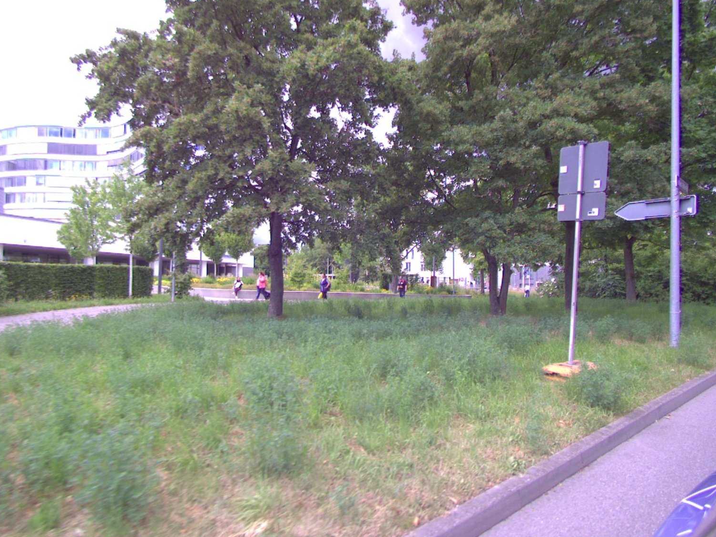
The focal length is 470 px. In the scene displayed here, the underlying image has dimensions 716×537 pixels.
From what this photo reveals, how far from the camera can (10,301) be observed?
47.9 feet

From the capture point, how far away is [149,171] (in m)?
11.7

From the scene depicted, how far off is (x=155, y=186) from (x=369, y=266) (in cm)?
518

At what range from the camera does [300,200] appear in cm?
928

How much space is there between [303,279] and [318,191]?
21.1m

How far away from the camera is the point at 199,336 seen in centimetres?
777

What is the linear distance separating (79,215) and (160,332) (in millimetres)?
20292

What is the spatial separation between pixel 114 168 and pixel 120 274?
4837 millimetres

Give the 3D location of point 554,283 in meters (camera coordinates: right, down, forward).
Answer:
(14.39, 1.08, 36.35)

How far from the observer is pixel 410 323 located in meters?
10.3

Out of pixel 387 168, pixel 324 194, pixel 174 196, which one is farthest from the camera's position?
pixel 387 168

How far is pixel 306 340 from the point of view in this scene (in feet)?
25.6

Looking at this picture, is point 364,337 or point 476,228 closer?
point 364,337

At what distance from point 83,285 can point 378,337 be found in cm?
1673

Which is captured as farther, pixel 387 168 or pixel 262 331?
pixel 387 168

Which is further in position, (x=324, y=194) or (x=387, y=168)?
(x=387, y=168)

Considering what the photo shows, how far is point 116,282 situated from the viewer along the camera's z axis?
71.5 feet

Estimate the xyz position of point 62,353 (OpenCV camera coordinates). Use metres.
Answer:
(-4.25, 1.18, 6.46)

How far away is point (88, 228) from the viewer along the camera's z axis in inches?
1010

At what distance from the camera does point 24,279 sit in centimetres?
1733

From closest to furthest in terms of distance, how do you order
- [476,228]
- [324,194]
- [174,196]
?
1. [324,194]
2. [174,196]
3. [476,228]

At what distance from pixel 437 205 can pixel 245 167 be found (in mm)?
7709

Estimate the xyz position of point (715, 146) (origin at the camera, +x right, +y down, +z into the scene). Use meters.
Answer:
(9.66, -3.19, 13.72)
